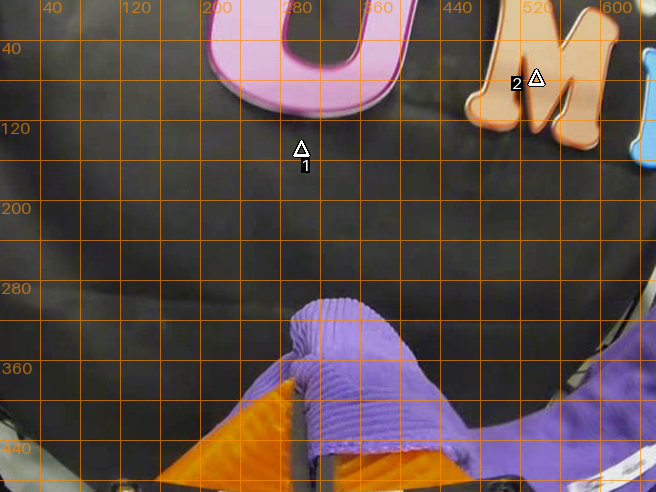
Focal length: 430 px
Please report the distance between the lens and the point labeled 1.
18.2 inches
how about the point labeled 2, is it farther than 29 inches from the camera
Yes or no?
No
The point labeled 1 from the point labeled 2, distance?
14.3 inches
